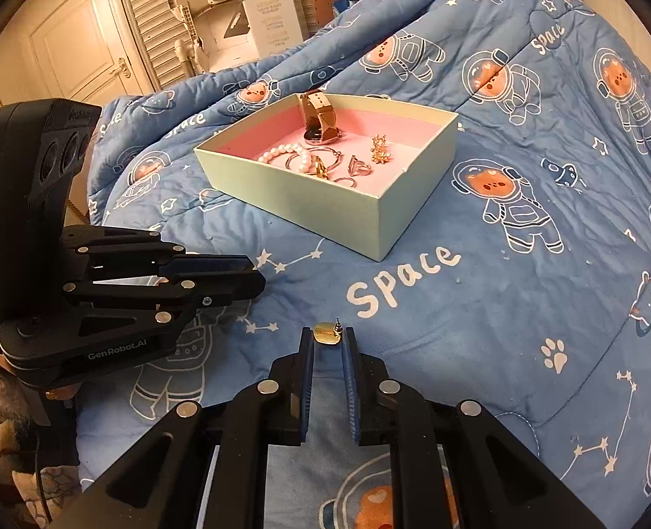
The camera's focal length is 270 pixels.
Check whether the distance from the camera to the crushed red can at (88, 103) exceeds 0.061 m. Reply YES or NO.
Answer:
I can't see the crushed red can here.
